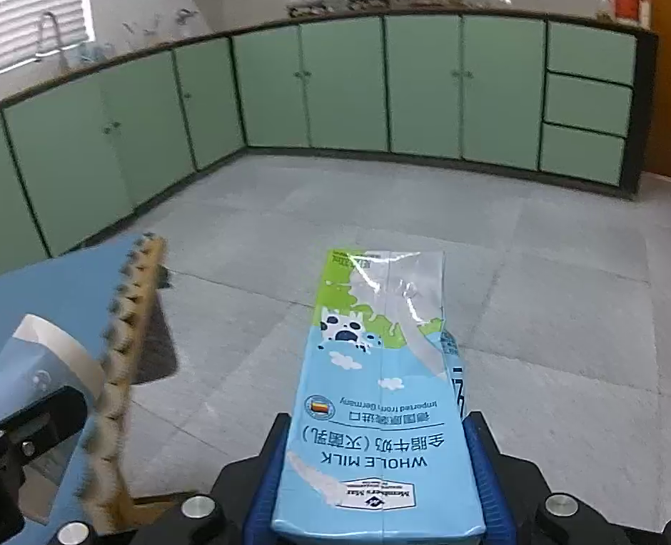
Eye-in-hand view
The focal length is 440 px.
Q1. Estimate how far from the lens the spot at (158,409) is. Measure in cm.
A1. 92.8

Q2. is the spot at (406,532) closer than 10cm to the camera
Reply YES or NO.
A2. YES

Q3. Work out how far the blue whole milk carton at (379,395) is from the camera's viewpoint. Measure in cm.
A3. 11.9

